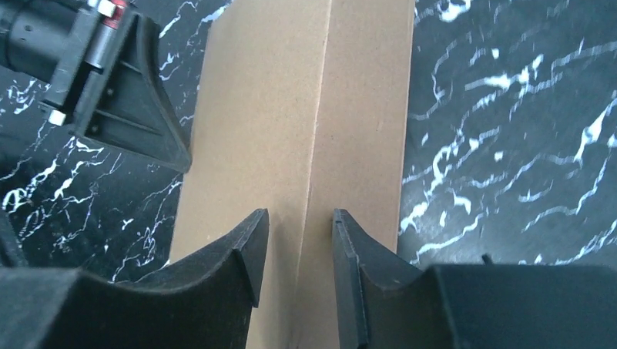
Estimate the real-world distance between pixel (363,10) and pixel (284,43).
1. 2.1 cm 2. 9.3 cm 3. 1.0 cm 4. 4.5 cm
4. 4.5 cm
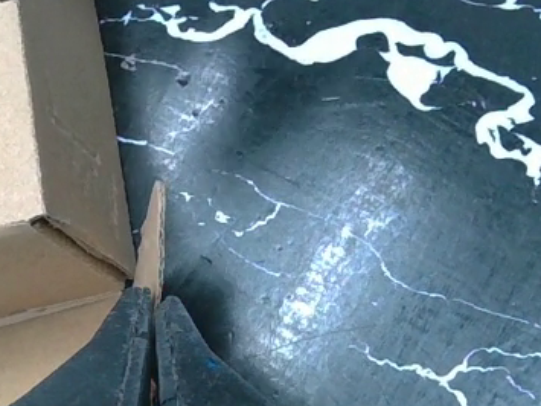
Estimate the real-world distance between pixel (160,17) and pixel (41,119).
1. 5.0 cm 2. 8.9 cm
2. 8.9 cm
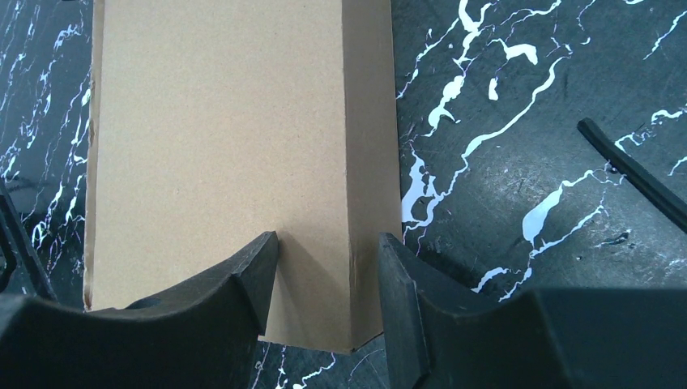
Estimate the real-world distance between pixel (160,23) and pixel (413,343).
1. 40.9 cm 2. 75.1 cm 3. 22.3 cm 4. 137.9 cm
3. 22.3 cm
